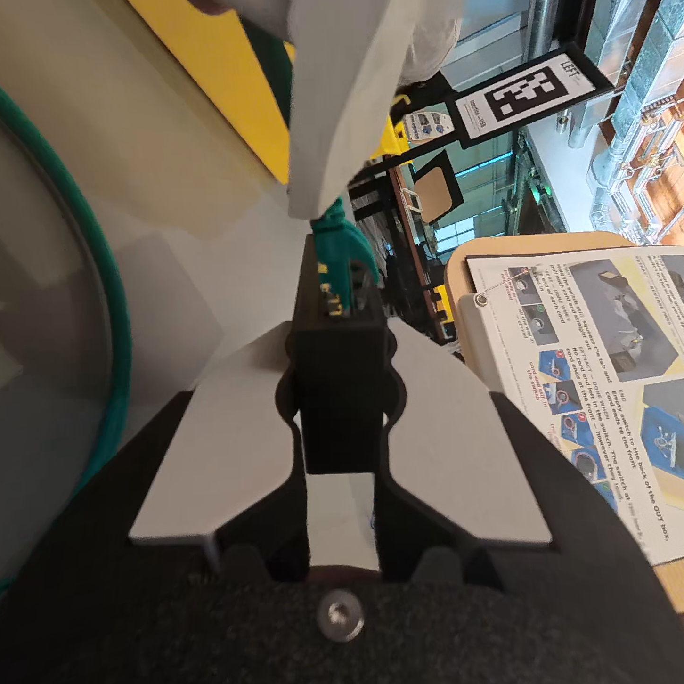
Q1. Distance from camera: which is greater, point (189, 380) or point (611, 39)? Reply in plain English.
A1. Seen from the camera, of point (189, 380) and point (611, 39) the further one is point (611, 39).

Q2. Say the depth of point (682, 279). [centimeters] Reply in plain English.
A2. The camera sees point (682, 279) at a depth of 41 cm.

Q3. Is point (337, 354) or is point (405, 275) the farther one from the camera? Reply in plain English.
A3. Depth comparison of point (337, 354) and point (405, 275): the farther is point (405, 275).

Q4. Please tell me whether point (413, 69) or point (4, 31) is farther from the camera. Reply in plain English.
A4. Comparing how far point (413, 69) and point (4, 31) are from the camera, the farther is point (413, 69).

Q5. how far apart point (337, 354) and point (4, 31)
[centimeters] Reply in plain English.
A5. A straight line from point (337, 354) to point (4, 31) would be 15 cm long.

